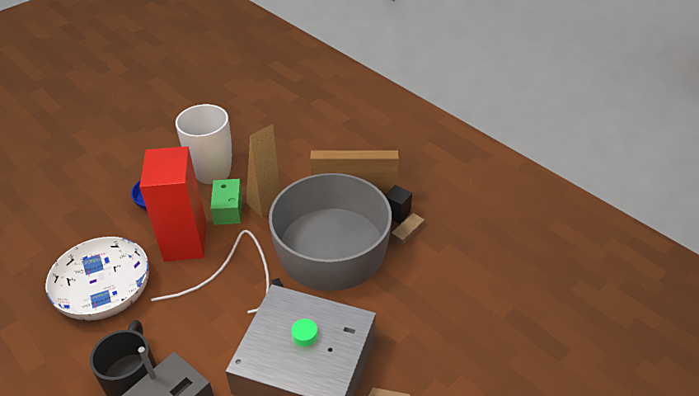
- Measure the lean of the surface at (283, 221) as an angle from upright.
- 7 degrees
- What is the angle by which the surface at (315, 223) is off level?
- 0 degrees
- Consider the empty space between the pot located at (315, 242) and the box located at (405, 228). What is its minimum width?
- 0.4 inches
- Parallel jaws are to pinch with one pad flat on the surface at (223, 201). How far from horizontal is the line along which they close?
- 90 degrees
